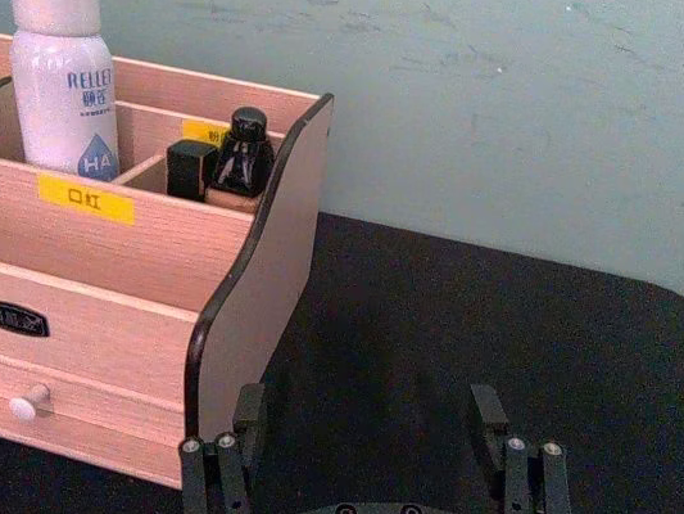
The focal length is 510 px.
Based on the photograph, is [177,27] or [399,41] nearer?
[399,41]

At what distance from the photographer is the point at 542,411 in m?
0.301

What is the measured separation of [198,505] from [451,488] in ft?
0.540

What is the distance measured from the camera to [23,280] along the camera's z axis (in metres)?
0.195

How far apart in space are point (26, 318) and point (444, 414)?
0.213 m

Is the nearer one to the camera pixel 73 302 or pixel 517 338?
pixel 73 302

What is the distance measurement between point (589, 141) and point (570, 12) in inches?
4.09

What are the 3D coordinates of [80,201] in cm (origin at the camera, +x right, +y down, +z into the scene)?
(-12.5, -2.7, 24.1)

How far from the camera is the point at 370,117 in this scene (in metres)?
0.434

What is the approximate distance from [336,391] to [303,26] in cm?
29.2

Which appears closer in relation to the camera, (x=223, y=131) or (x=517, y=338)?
(x=223, y=131)

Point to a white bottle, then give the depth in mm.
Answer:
(62,73), 227 mm

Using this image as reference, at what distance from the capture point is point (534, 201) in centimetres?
44.5

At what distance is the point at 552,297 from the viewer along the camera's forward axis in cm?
40.9

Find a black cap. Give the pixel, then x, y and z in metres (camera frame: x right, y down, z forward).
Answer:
[190, 168], at (-0.073, -0.042, 0.241)

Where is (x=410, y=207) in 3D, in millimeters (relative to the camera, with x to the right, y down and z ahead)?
(63, -46, 469)

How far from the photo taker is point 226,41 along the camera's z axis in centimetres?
42.5

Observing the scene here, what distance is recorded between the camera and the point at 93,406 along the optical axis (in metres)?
0.232

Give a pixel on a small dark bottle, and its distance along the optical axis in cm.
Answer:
(241, 161), 23.9 cm

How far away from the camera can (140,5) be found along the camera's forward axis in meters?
0.423
